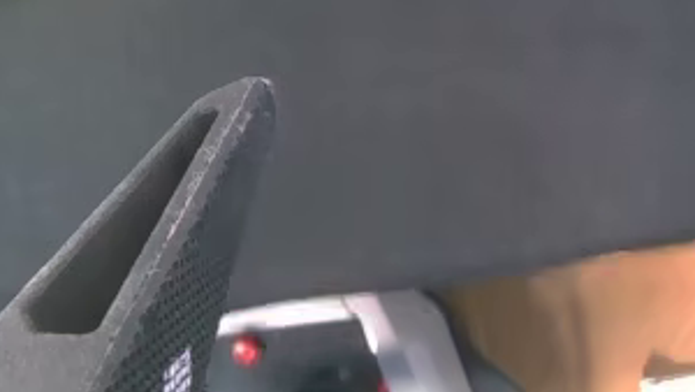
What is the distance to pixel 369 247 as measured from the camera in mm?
370

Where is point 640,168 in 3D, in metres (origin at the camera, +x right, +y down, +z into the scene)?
(0.139, -0.013, 0.340)

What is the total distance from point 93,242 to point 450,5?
305 mm

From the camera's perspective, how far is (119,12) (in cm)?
41.6

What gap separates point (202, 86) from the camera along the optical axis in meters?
0.399

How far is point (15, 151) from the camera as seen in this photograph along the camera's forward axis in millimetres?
423

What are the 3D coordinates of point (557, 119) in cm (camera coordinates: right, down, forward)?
(10.1, -3.7, 35.2)

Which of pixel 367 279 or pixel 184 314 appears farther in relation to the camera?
pixel 367 279

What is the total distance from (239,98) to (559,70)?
0.268 meters

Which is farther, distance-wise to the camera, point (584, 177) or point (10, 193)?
point (10, 193)

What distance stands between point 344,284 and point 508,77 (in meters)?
0.128

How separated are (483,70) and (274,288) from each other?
0.483 ft

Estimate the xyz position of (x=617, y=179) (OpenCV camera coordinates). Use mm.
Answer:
(128, -7, 343)

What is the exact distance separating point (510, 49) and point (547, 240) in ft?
0.311

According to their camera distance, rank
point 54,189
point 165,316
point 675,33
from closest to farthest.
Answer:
1. point 165,316
2. point 675,33
3. point 54,189

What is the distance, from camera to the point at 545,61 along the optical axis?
356 millimetres

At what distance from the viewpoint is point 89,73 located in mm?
417

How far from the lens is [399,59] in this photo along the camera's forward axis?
0.375m

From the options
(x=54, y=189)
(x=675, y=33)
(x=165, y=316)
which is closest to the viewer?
(x=165, y=316)

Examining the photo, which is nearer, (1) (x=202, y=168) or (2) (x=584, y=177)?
(1) (x=202, y=168)

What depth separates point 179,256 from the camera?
94 millimetres

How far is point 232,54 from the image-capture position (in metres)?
0.397

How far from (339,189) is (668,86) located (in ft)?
0.550
